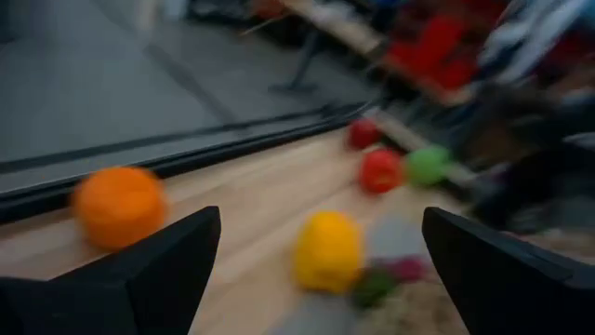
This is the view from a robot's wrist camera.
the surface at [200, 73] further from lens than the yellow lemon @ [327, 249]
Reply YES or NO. YES
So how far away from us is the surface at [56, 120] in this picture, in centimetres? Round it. 161 centimeters
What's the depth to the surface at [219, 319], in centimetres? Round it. 27 centimeters
